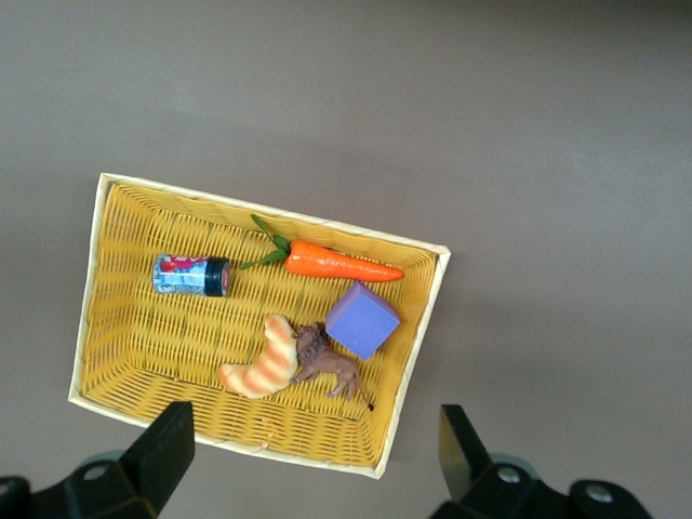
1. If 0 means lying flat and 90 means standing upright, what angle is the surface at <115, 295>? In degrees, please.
72
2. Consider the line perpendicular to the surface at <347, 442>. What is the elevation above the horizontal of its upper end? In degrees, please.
23
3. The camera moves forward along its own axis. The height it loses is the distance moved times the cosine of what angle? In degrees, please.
8
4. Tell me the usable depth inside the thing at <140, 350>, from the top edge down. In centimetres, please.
6.4
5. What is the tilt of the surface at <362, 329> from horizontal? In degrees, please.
1
